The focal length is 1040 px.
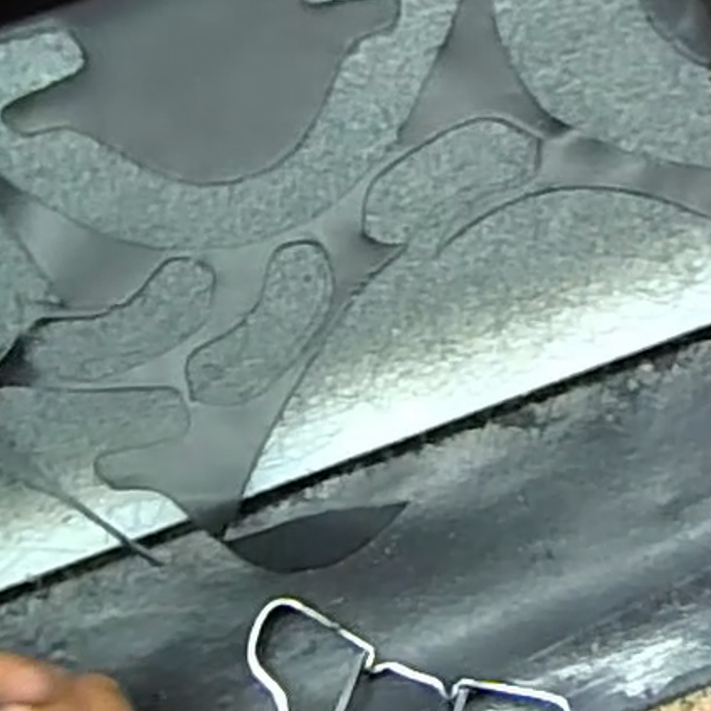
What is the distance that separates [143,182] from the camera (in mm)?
441

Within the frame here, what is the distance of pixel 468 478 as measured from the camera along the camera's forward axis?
0.458m

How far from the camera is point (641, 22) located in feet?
1.465

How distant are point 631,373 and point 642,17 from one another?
0.153 metres

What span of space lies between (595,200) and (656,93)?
0.054 metres

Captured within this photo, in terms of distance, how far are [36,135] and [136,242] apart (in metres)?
0.059

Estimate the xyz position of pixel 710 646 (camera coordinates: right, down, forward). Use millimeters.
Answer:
(154, 126, 428)

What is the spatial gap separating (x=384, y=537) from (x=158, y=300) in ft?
0.449

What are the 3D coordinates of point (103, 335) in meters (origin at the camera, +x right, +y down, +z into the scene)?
(-0.100, -0.007, 0.431)

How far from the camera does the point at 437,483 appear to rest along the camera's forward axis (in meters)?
0.456

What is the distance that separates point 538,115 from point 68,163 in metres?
0.193

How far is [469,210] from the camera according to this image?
1.436ft

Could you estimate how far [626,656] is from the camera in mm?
430

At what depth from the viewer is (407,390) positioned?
1.407ft

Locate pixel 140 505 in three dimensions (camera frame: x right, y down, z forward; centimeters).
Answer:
(-8.5, 6.0, 42.0)

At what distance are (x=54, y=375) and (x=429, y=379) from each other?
149 millimetres

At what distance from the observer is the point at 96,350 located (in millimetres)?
430

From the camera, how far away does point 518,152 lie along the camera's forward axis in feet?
1.442
